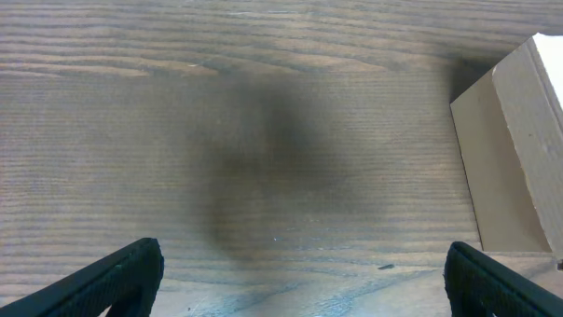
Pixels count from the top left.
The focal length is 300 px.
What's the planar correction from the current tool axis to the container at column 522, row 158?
Right 14.9 centimetres; down 2.2 centimetres
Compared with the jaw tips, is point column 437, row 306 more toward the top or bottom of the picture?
Bottom
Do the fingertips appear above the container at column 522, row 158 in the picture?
No
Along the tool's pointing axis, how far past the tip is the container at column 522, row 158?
10.8 centimetres
